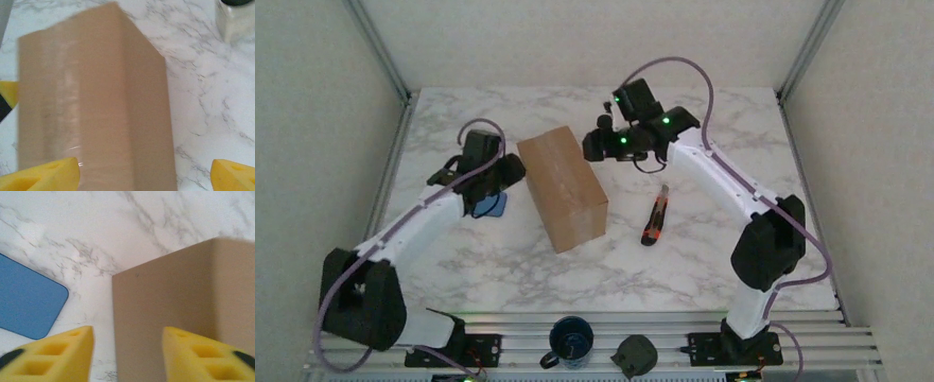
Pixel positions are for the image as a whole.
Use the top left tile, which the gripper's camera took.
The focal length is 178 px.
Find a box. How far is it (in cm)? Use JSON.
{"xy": [90, 111], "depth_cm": 15.5}
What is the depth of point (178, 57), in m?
0.30
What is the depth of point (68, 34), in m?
0.17
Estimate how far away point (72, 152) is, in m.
0.16
